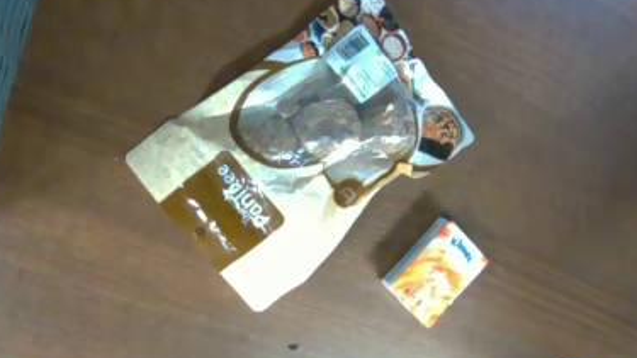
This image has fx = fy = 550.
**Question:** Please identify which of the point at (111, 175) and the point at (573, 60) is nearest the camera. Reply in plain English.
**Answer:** It looks like the point at (111, 175) is nearer.

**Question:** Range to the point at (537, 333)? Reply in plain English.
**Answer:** 509 millimetres from the camera.

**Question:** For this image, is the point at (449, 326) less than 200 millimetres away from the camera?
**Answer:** no

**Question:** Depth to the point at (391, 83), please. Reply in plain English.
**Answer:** That's 433 millimetres.

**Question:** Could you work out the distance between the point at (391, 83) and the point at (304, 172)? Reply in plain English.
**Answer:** Straight line: 97 millimetres.

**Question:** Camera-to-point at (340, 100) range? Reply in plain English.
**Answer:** Its depth is about 423 millimetres.

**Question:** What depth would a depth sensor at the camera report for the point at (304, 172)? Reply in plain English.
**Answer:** Around 413 millimetres.

